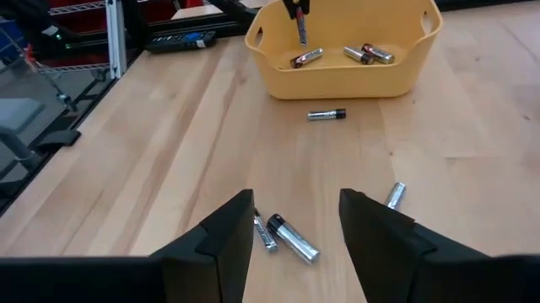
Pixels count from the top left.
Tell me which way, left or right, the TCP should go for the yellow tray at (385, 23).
right
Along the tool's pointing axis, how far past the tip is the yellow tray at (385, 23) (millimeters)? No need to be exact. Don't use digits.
three hundred five millimetres
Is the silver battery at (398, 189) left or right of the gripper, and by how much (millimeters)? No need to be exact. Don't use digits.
ninety-seven millimetres to the right
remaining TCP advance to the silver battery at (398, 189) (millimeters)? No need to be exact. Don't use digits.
one hundred ten millimetres
